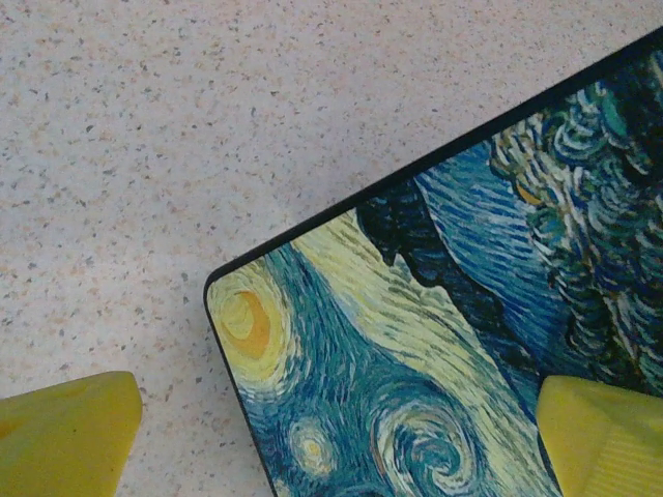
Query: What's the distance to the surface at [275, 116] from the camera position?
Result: 239 mm
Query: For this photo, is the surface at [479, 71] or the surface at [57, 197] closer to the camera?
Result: The surface at [57, 197]
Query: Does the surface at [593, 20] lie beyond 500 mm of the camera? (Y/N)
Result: N
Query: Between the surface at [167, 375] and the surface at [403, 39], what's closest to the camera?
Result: The surface at [167, 375]
